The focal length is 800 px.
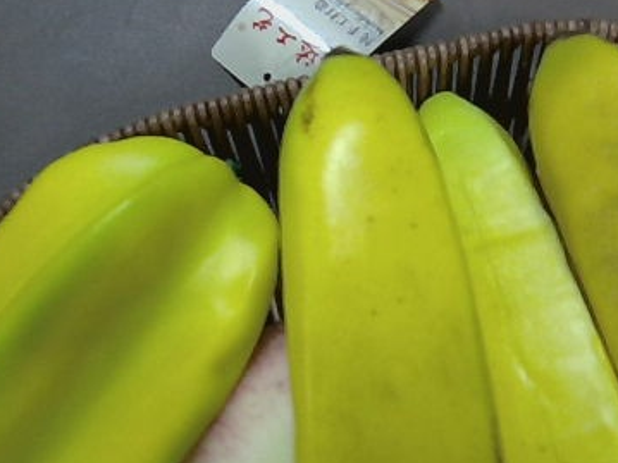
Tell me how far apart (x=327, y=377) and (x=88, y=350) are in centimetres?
5.6

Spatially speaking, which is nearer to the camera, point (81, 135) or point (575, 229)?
point (575, 229)

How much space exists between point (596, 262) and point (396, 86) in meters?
0.056

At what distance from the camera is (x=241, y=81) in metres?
0.258

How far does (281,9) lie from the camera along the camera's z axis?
0.258m

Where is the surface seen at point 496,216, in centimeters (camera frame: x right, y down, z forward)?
(4.2, -0.3, 17.7)

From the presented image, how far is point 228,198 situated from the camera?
7.18 inches

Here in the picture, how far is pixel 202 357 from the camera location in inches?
6.81

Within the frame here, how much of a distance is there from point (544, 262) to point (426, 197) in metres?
0.035

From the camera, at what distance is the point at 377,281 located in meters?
0.146

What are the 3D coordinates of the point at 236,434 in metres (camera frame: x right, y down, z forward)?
(-0.015, 0.044, 0.172)

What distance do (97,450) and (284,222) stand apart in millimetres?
63

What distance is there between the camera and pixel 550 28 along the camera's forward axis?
0.742 ft

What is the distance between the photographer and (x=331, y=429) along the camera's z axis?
14.2cm

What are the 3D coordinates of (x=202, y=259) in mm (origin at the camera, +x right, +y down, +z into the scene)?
(-24, 6, 177)

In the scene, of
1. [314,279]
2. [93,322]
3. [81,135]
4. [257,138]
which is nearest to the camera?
[314,279]

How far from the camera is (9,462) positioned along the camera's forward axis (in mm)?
169

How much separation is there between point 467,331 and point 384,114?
4.6 cm

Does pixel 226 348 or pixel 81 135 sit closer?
pixel 226 348

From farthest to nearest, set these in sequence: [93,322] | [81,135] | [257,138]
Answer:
[81,135] > [257,138] > [93,322]

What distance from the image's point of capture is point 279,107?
215 millimetres

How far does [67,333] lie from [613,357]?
0.113 m

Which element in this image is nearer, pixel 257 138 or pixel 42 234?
pixel 42 234
